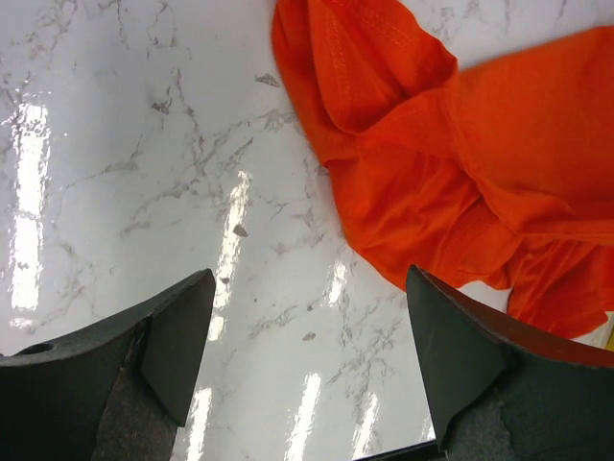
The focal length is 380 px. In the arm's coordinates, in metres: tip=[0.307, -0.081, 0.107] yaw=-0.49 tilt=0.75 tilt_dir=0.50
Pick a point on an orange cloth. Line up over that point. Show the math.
Orange cloth: pixel (474, 173)
Spot straight below the gripper: (236, 223)
Error right in the picture ≈ 0.183 m
Error up in the picture ≈ 0.023 m
Picture right, in the arm's axes = (cos(yaw), sin(yaw)) = (cos(-0.49), sin(-0.49)) = (0.882, -0.471)
Picture up, in the arm's axes = (-sin(yaw), cos(yaw)) = (0.471, 0.882)
Move = error right * picture right + error up * picture up = 0.183 * (0.882, -0.471) + 0.023 * (0.471, 0.882) = (0.172, -0.066) m
New position = tip + move = (0.307, -0.081) + (0.172, -0.066) = (0.479, -0.147) m
Length of the move = sqrt(0.172^2 + (-0.066)^2) = 0.184 m
Lined up before moving (within 0.02 m)? 0.184 >= 0.02, so no
